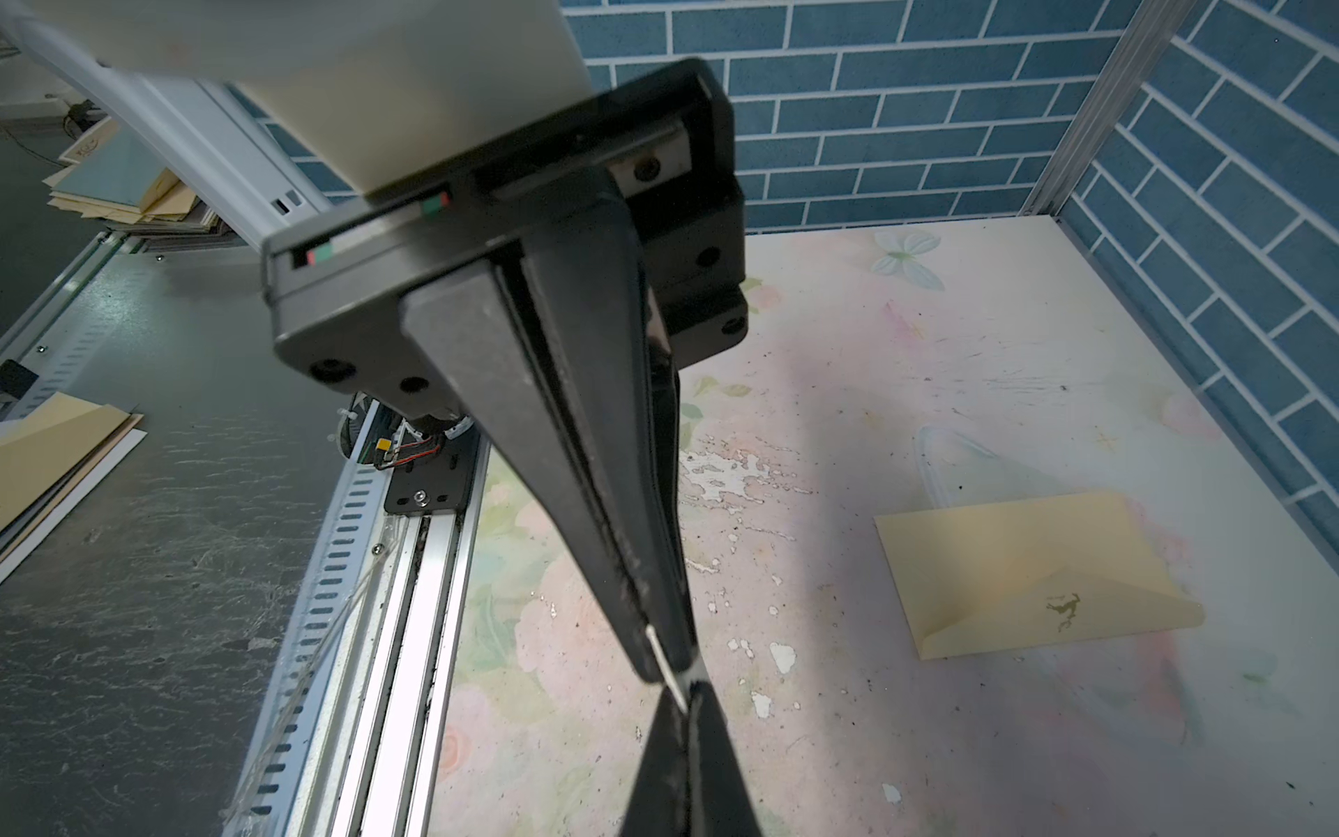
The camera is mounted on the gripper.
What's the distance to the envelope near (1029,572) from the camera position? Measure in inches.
Approximately 15.2 in.
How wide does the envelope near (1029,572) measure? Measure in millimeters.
I'd estimate 117 mm.
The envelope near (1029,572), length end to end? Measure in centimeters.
22.9 cm, roughly.
